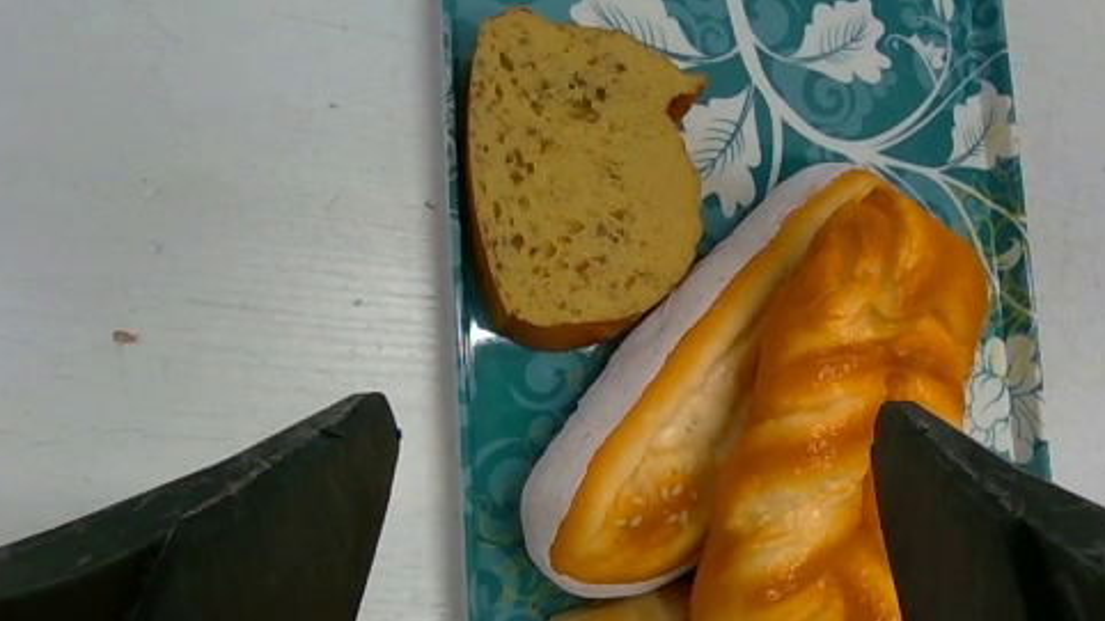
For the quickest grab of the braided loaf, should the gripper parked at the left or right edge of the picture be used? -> right
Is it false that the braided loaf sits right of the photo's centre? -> no
